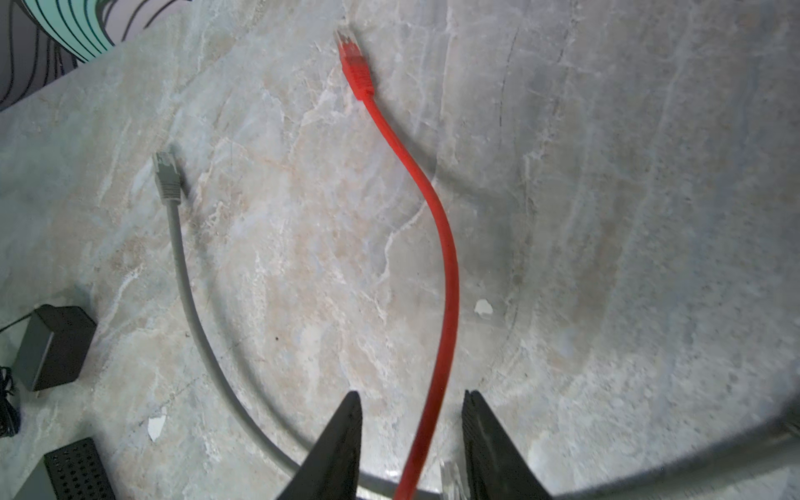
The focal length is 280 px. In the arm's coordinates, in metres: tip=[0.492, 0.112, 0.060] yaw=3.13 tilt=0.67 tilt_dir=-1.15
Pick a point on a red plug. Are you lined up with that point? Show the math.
Red plug: at (354, 61)
Where the gripper would land if lowered vertically: (440, 364)
Gap right in the image: about -0.047 m
Gap up in the image: about 0.160 m
Image right, in the arm's axes = (cos(yaw), sin(yaw)) = (cos(3.13), sin(3.13)) = (-1.000, 0.012)
Image up, in the arm's axes = (-sin(yaw), cos(yaw)) = (-0.012, -1.000)
Move = gap right * image right + gap up * image up = -0.047 * (-1.000, 0.012) + 0.160 * (-0.012, -1.000) = (0.045, -0.161) m
Target = tip + move = (0.492, 0.112) + (0.045, -0.161) = (0.537, -0.049) m
Length of the move = sqrt(0.045^2 + (-0.161)^2) = 0.167 m
Lined up (within 0.02 m)? 0.167 >= 0.02, so no
